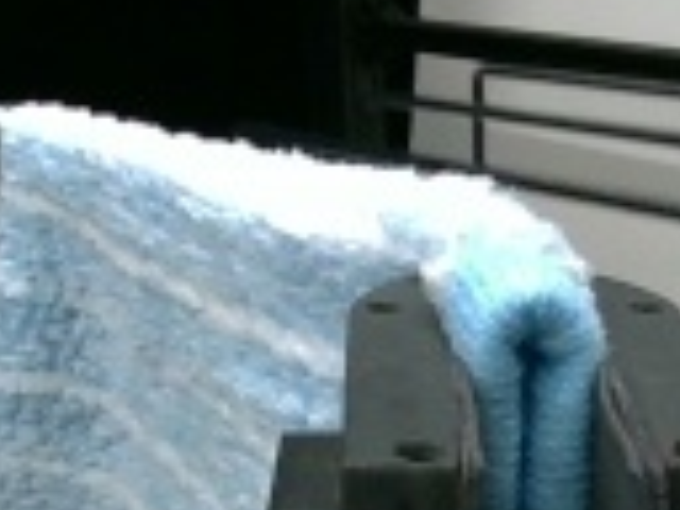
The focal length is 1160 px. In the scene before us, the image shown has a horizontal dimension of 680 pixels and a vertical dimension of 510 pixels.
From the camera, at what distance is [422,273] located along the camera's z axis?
0.107 metres

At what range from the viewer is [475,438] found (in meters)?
0.084

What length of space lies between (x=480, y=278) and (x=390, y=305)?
11mm

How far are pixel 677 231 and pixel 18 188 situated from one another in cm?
156.9

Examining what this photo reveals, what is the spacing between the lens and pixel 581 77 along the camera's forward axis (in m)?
1.342

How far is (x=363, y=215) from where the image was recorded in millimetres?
125

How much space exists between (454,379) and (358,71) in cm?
152.8

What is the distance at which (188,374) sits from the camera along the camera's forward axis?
0.529 feet

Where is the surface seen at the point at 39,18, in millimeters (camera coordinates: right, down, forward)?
(-369, -293, 1467)

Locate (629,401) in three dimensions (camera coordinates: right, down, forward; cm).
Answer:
(2.2, 1.1, 8.5)

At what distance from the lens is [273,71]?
5.706ft

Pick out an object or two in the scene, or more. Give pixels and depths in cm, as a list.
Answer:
- towel (130,379): 17.1 cm

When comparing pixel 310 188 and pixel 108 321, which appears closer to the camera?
pixel 310 188

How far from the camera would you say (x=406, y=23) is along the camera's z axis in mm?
1525

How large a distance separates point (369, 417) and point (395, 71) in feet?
5.193

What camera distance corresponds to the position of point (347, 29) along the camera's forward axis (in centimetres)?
156.4
